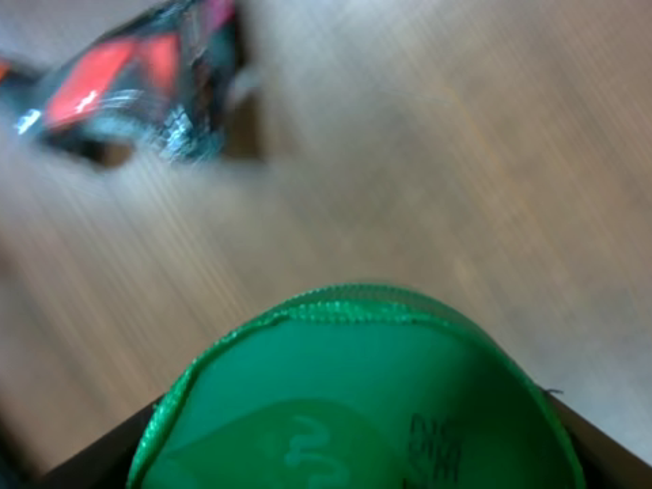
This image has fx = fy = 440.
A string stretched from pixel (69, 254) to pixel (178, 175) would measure 9.2 centimetres.
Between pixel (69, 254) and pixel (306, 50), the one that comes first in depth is pixel (306, 50).
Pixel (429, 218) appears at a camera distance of 19.7 centimetres.
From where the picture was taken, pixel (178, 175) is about 23.4 centimetres away.
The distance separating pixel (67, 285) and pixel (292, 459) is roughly 26.1 centimetres.
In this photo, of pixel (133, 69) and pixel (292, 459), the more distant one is pixel (133, 69).
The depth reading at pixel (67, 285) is 27.6 centimetres.
